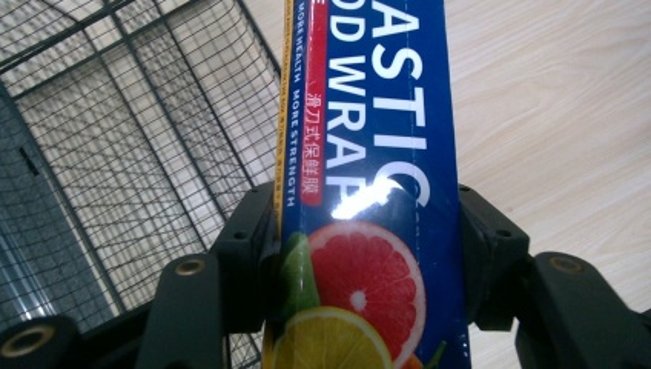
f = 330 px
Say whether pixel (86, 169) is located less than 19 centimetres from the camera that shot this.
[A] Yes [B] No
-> [B] No
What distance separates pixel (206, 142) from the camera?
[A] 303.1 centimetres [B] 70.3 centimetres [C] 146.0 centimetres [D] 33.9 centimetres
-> [D] 33.9 centimetres
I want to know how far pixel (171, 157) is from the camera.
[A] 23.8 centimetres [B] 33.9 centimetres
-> [B] 33.9 centimetres
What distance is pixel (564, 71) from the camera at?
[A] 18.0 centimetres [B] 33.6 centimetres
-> [B] 33.6 centimetres
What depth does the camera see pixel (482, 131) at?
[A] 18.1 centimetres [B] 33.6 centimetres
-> [B] 33.6 centimetres
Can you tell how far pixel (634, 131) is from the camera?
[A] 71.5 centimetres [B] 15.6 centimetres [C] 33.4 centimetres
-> [C] 33.4 centimetres
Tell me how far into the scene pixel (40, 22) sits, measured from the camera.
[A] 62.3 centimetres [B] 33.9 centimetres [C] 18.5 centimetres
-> [B] 33.9 centimetres
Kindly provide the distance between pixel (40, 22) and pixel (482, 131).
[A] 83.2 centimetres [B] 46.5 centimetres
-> [B] 46.5 centimetres
